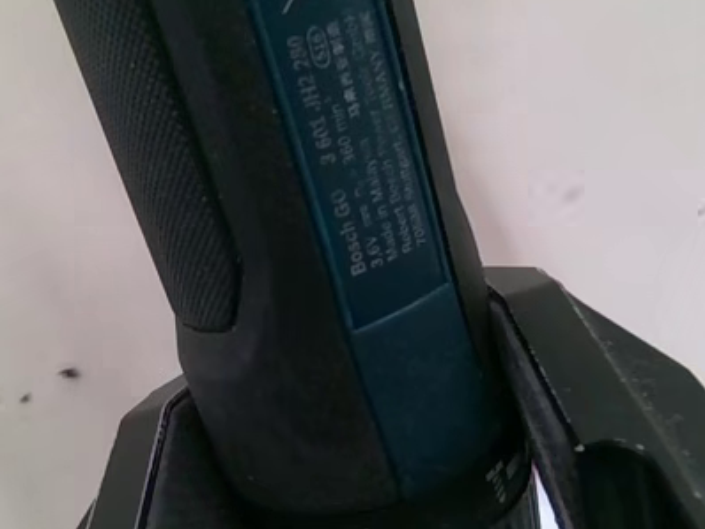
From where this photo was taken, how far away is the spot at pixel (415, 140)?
2.5in

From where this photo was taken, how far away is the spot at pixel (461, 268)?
2.8in

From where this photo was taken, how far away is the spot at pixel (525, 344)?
2.7in

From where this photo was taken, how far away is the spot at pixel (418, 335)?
2.7in

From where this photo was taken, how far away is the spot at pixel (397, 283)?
2.6in

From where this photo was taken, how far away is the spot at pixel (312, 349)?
2.5in

